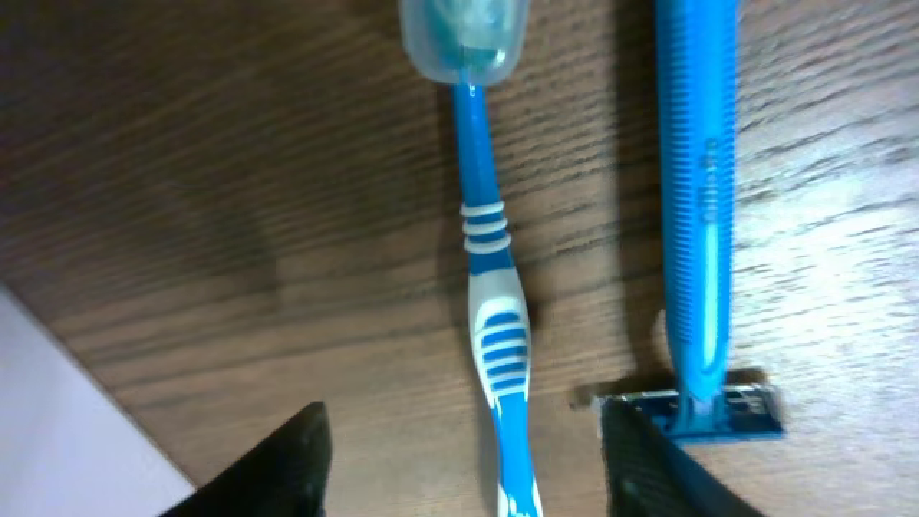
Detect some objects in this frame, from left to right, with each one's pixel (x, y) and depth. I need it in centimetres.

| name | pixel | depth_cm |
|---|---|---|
| white paper | [66, 450] | 12.9 |
| blue razor | [468, 46] | 8.0 |
| blue razor | [695, 39] | 7.1 |

